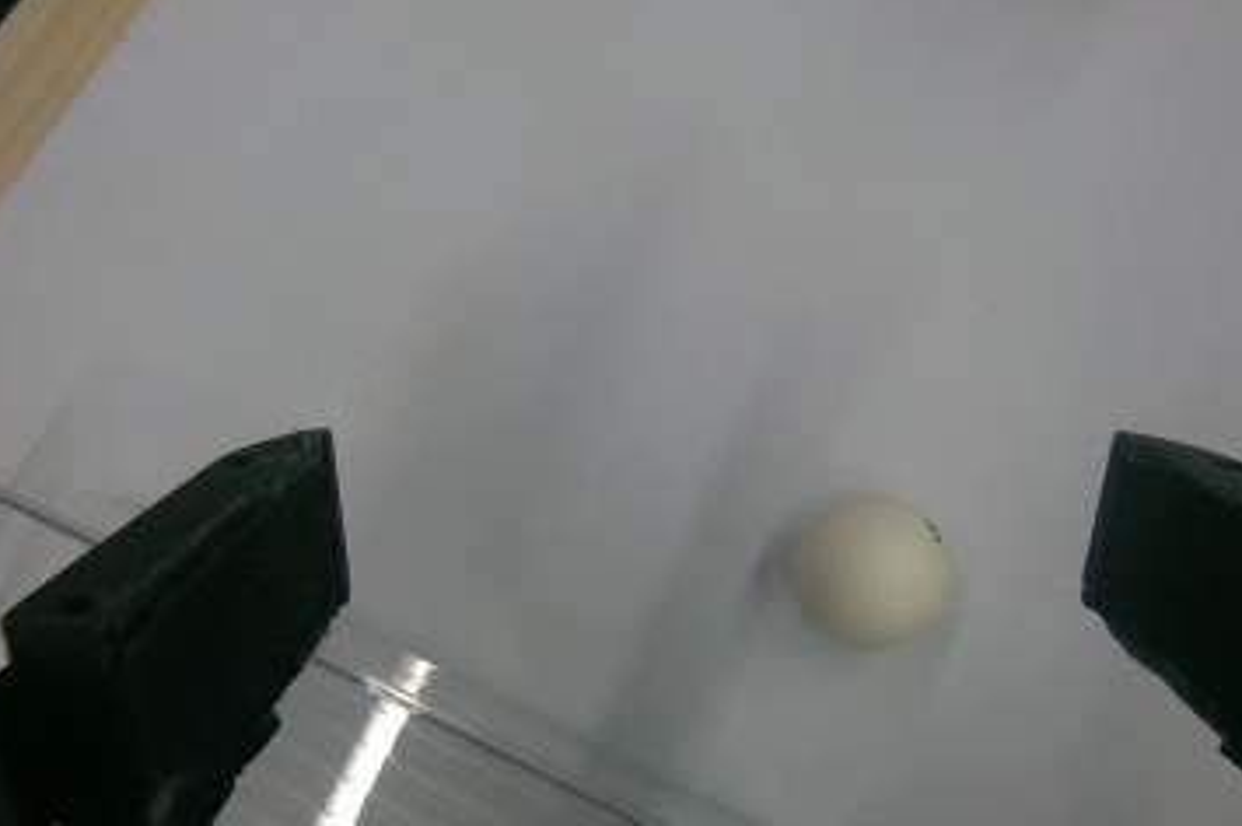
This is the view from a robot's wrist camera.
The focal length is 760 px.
Q1. narrower than 5 cm, the white ball? Answer in JSON.
A1. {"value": true}

